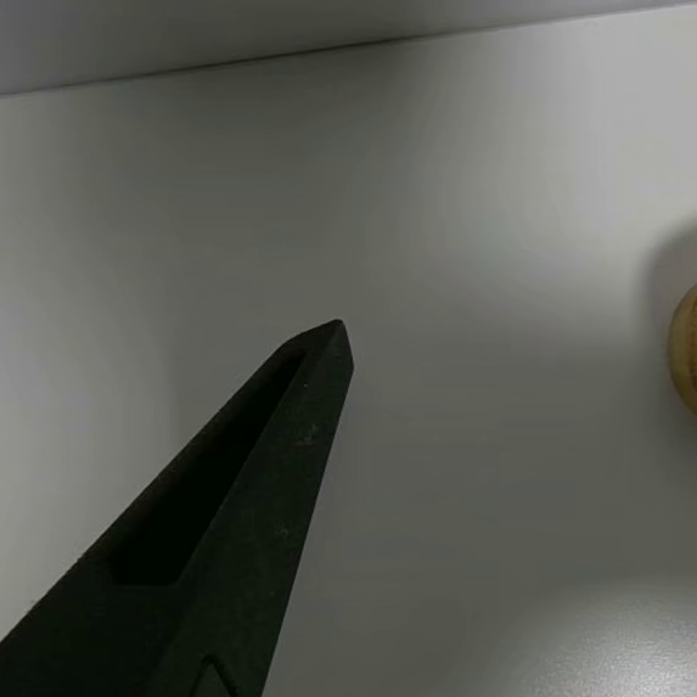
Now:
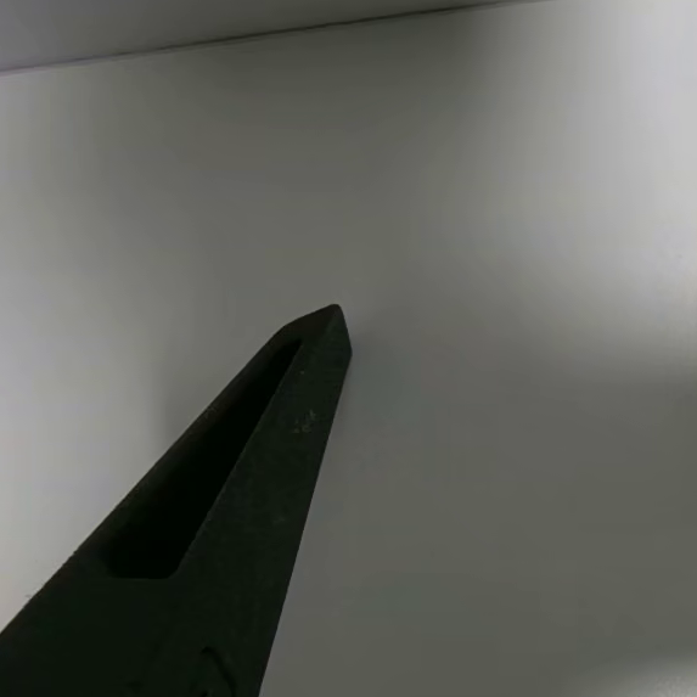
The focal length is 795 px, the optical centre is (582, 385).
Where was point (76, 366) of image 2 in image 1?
[66, 362]
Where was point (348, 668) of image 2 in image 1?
[324, 624]
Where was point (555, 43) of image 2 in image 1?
[496, 68]
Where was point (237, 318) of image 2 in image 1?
[216, 314]
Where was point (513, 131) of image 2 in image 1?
[461, 146]
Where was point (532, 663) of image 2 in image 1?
[489, 613]
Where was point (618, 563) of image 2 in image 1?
[563, 523]
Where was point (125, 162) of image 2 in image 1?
[110, 177]
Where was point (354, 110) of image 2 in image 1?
[318, 128]
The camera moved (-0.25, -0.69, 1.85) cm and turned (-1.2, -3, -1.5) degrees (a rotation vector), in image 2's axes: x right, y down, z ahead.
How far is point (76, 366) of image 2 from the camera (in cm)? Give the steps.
Same point in image 1: (66, 362)
Lens distortion: small
Corrected for the turn = (66, 362) rotated by (1.2, 3, 1.5) degrees = (124, 334)
Disparity in x = 124 − 76 = 48 px
Pixels from centre = 124 − 582 = -458 px
Depth = (focal length × move right − pixels from centre × move ahead) ÷ disparity = (795 × (-0.25) − (-458) × 1.85) ÷ 48 = (-198.75 − (-847.3)) ÷ 48 = 648.55 ÷ 48 = 13.5 cm
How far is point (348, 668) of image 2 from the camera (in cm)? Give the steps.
Same point in image 1: (324, 624)
Lens distortion: small
Corrected for the turn = (324, 624) rotated by (1.2, 3, 1.5) degrees = (365, 596)
Disparity in y = 596 − 668 = -72 px
Pixels from centre = 596 − 385 = 211 px
Depth = (focal length × move down − pixels from centre × move ahead) ÷ disparity = (795 × (-0.69) − 211 × 1.85) ÷ (-72) = (-548.55 − 390.35) ÷ (-72) = -938.9 ÷ (-72) = 13.0 cm
